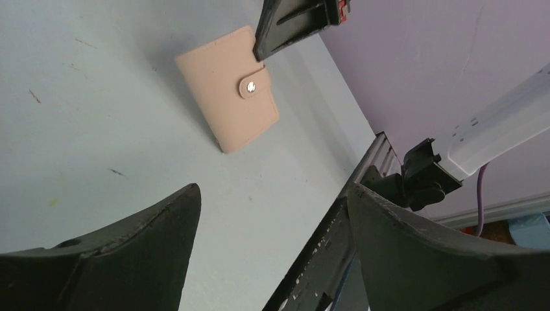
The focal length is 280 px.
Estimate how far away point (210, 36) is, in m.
0.356
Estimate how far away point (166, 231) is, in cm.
10.2
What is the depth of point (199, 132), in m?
0.281
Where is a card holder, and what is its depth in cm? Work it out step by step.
Location: (227, 79)
Opposite edges: (212, 41), (255, 138)
Size in pixels = √((255 - 212)² + (138 - 41)²) = 106 px
Real size ≈ 10.1 cm
Depth = focal length · real size / size in pixels = 280 · 10.1 / 106 = 26.7 cm
